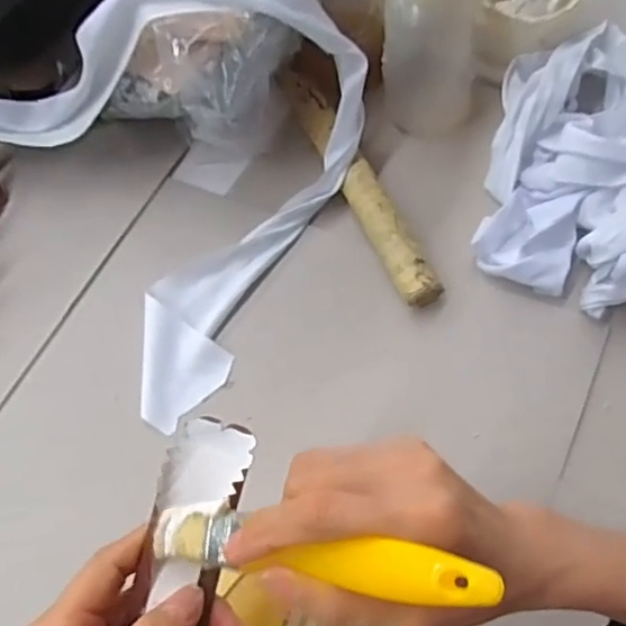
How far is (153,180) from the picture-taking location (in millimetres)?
529

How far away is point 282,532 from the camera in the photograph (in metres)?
0.230

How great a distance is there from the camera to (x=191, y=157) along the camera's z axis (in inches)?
20.87

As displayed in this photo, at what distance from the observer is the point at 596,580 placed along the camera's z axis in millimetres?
270

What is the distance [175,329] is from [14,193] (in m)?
0.169

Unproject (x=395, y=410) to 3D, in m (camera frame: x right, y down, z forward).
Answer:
(0.056, 0.066, 0.429)

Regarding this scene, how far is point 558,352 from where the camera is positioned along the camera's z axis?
41.7 cm

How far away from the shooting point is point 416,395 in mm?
430

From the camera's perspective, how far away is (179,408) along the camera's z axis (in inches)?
17.45

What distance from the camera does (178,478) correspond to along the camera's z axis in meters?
0.304

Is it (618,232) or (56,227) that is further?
(56,227)

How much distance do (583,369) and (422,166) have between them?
0.197 m

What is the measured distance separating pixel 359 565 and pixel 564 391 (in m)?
0.240

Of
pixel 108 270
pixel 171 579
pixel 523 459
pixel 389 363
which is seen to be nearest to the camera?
pixel 171 579

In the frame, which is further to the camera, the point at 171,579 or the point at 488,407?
the point at 488,407

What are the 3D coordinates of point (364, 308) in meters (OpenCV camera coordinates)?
(0.038, 0.001, 0.461)

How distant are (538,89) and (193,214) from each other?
25.2 cm

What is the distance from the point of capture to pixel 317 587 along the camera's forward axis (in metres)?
0.231

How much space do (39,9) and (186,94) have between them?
144 millimetres

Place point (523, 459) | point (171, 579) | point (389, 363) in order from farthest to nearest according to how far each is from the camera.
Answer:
point (389, 363) → point (523, 459) → point (171, 579)

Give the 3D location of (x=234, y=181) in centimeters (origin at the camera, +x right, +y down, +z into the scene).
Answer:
(-5.1, -8.8, 51.8)

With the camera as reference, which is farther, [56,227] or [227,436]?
[56,227]

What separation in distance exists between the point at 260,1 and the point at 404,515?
0.325 metres
